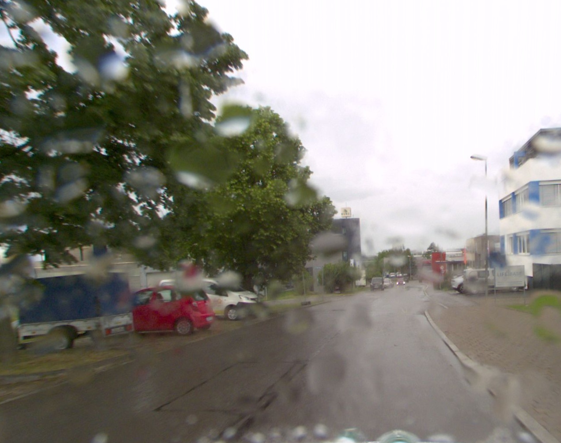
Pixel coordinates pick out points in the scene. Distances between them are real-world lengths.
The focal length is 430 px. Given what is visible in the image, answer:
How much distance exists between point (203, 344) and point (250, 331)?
2663mm

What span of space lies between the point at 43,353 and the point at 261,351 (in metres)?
4.78

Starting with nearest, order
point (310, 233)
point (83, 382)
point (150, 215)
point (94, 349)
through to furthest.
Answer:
point (83, 382) → point (94, 349) → point (150, 215) → point (310, 233)

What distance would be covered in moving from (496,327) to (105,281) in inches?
399

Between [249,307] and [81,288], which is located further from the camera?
[249,307]

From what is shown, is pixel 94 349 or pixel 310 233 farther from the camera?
pixel 310 233

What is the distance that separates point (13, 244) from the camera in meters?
9.44

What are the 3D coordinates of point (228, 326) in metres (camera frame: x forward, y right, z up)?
(15.38, -1.73, -3.67)

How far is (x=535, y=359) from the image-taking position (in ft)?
20.9

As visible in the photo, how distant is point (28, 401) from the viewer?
6.32m

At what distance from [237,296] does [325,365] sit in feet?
36.8

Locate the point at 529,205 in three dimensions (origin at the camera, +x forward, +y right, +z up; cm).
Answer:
(2677, 1688, 122)

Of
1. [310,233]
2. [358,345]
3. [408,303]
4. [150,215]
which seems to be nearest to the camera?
[358,345]

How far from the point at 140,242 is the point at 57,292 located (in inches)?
84.6

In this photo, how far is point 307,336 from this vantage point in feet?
38.3

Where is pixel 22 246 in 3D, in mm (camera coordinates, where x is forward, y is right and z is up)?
(9440, -4771, -566)

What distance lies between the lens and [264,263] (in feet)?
75.8

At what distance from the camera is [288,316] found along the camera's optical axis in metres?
18.7

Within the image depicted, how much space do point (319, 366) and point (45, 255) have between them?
6359 mm

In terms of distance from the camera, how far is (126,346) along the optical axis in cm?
1167

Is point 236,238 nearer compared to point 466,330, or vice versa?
point 466,330

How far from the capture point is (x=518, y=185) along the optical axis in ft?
97.8

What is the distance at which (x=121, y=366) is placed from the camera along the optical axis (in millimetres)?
8502
